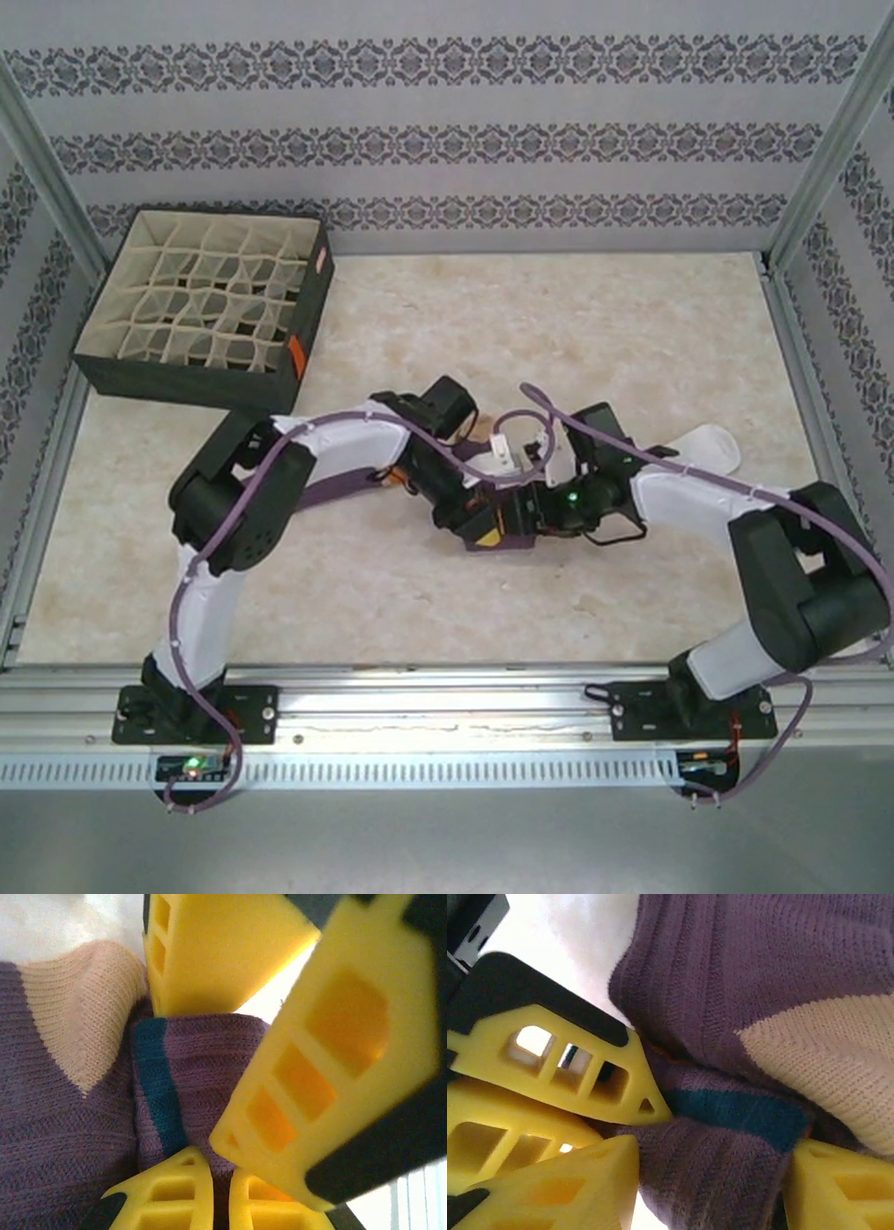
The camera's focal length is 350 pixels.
What is the full left/right, up/down, forward/back move of the jaws toward the purple sock at column 778, row 919? No need to be exact. right by 19 mm, up by 56 mm, forward by 28 mm
